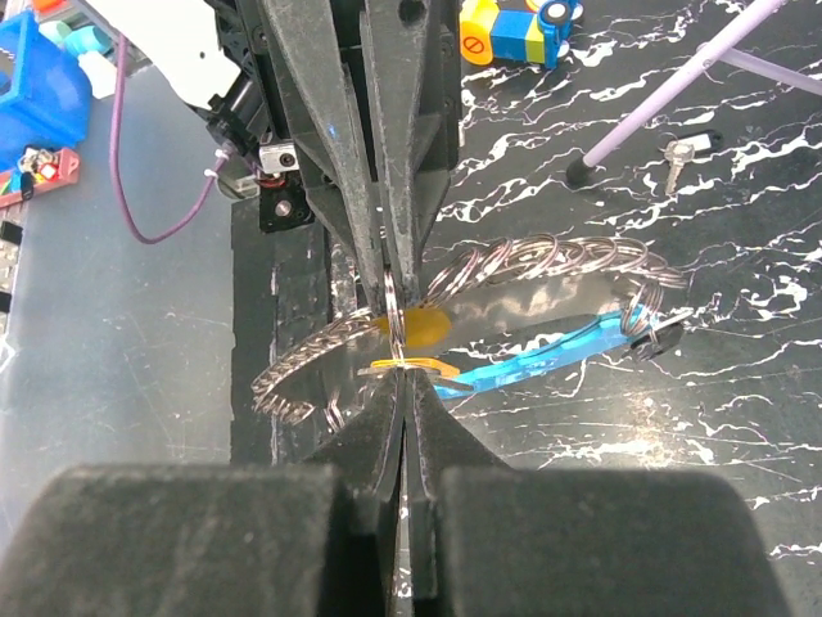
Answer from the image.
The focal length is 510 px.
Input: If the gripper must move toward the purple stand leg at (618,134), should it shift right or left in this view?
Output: right
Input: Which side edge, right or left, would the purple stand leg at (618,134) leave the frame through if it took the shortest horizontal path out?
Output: right
